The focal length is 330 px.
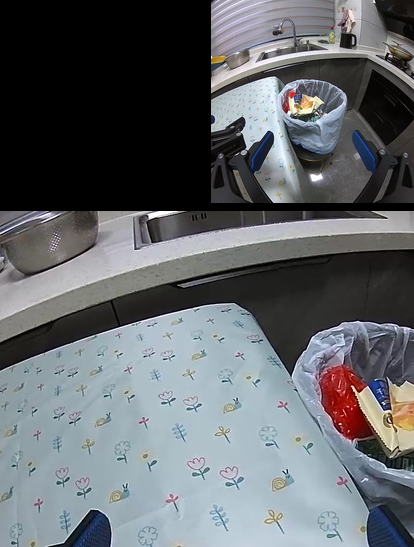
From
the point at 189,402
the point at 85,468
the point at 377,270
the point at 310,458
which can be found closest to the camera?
the point at 310,458

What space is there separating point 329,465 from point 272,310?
0.420m

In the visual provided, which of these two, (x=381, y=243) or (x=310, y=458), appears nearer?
(x=310, y=458)

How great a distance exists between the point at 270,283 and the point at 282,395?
32.5 cm

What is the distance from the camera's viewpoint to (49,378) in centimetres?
42.4

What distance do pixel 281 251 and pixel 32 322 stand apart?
438 mm

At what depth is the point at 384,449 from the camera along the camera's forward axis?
24.5 cm

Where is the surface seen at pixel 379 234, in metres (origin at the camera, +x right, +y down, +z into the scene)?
(0.325, -0.294, 0.531)

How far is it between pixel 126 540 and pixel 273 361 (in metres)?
0.241

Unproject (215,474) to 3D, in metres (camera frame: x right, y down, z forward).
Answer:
(0.006, 0.079, 0.260)

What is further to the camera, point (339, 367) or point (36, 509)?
point (339, 367)

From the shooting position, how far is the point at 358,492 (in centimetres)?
22.3

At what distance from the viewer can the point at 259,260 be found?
1.735ft

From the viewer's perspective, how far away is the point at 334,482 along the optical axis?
0.233 meters

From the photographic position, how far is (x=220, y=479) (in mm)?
256

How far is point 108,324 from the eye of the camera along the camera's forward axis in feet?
1.809

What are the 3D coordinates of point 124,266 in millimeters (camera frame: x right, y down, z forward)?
(-138, -188, 512)

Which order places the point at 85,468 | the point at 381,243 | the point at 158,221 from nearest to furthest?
the point at 85,468, the point at 381,243, the point at 158,221

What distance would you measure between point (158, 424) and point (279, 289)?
386mm

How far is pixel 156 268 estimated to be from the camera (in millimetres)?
502

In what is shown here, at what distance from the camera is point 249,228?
0.585 meters

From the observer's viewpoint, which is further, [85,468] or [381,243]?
[381,243]

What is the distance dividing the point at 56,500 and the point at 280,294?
1.661ft
